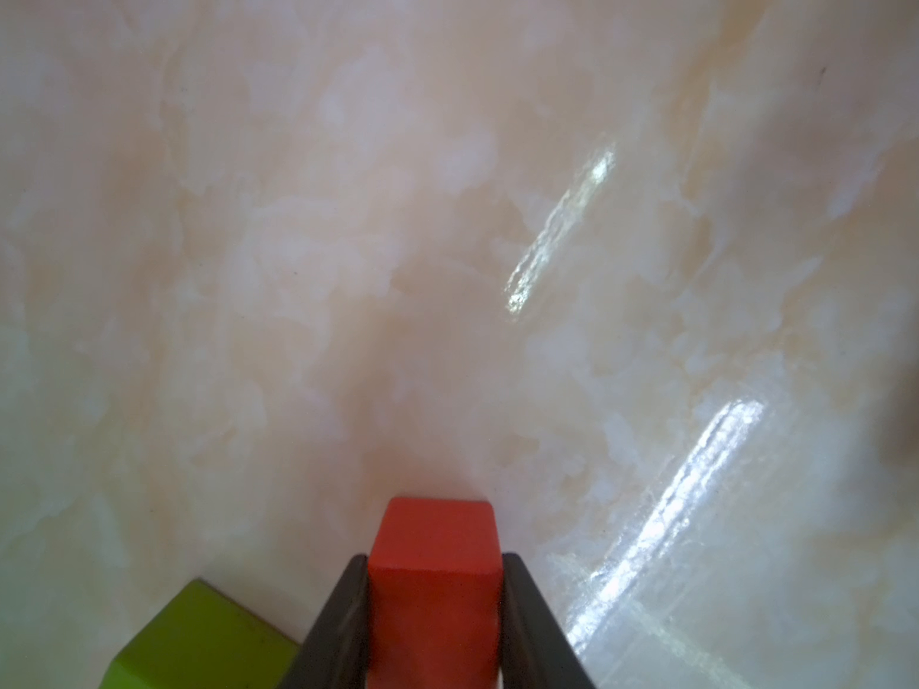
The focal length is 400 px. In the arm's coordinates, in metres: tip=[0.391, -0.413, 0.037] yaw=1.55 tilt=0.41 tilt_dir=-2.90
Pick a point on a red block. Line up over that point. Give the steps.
Red block: pixel (429, 541)
Spot straight below the gripper: (436, 572)
Offset right in the picture ≈ -0.001 m
Offset up in the picture ≈ 0.010 m
Picture right, in the arm's axes = (cos(yaw), sin(yaw)) = (cos(1.55), sin(1.55)) = (0.021, 1.000)
Picture up, in the arm's axes = (-sin(yaw), cos(yaw)) = (-1.000, 0.021)
Move = offset right × picture right + offset up × picture up = -0.001 × (0.021, 1.000) + 0.010 × (-1.000, 0.021) = (-0.010, -0.001) m
Target = tip + move = (0.391, -0.413) + (-0.010, -0.001) = (0.381, -0.414) m
Distance to move = √((-0.010)² + (-0.001)²) = 0.010 m
Lined up already (within 0.02 m)? 0.010 < 0.02, so yes
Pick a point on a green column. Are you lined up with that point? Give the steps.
Green column: pixel (193, 652)
Spot straight below the gripper: (436, 572)
Offset right in the picture ≈ -0.065 m
Offset up in the picture ≈ -0.024 m
Picture right, in the arm's axes = (cos(yaw), sin(yaw)) = (cos(1.55), sin(1.55)) = (0.021, 1.000)
Picture up, in the arm's axes = (-sin(yaw), cos(yaw)) = (-1.000, 0.021)
Move = offset right × picture right + offset up × picture up = -0.065 × (0.021, 1.000) + (-0.024) × (-1.000, 0.021) = (0.023, -0.066) m
Target = tip + move = (0.391, -0.413) + (0.023, -0.066) = (0.414, -0.479) m
Distance to move = √(0.023² + (-0.066)²) = 0.070 m
Lined up (within 0.02 m)? 0.070 ≥ 0.02, so no
